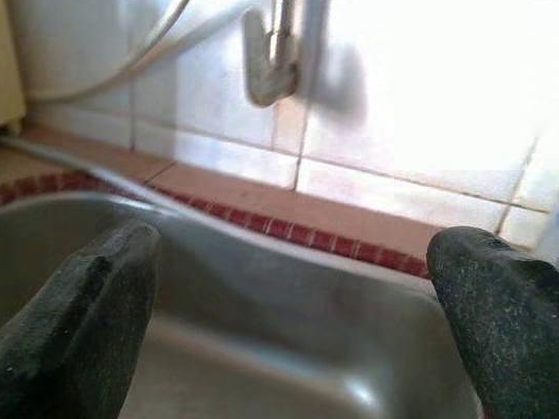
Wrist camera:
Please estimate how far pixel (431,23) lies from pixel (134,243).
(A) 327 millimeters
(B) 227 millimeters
(A)
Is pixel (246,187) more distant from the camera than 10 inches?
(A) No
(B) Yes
(B)
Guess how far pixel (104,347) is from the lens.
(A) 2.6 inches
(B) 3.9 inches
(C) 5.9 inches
(A)
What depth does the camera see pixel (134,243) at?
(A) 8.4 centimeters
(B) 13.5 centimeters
(A)
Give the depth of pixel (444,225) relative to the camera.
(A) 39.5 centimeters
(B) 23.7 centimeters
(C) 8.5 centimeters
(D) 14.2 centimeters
(A)
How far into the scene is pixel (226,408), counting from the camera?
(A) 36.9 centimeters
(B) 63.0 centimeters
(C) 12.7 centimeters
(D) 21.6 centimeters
(A)
